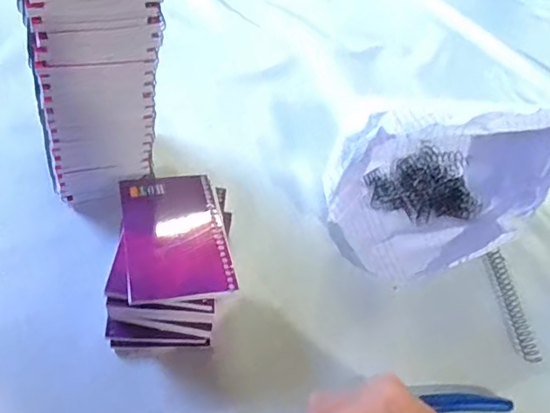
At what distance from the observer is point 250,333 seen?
411mm

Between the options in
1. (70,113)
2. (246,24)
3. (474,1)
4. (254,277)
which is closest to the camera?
(70,113)

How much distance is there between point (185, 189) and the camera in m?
0.434

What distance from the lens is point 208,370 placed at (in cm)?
38.5

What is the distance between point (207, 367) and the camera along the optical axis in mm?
386

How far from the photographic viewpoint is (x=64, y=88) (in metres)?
0.376

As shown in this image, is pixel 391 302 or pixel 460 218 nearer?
pixel 391 302

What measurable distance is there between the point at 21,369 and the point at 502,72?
0.765m

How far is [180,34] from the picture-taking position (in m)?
0.847

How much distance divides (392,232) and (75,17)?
1.139 feet

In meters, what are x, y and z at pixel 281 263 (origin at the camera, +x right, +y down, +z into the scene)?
(0.006, 0.053, 0.473)

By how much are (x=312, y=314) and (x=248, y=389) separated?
9.1cm

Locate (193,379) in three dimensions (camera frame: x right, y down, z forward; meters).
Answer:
(-0.063, 0.132, 0.378)

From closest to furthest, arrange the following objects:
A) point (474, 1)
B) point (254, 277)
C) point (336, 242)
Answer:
point (254, 277) < point (336, 242) < point (474, 1)

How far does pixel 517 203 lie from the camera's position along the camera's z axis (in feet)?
1.734

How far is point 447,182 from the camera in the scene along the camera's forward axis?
0.567 meters

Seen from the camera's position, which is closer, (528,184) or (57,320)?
(57,320)

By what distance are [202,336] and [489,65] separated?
2.141 ft

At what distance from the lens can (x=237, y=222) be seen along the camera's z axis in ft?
1.602

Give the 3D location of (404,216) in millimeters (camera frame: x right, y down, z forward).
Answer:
(131, 10, 531)

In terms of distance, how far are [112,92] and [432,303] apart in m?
0.331

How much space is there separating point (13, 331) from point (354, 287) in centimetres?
29.3
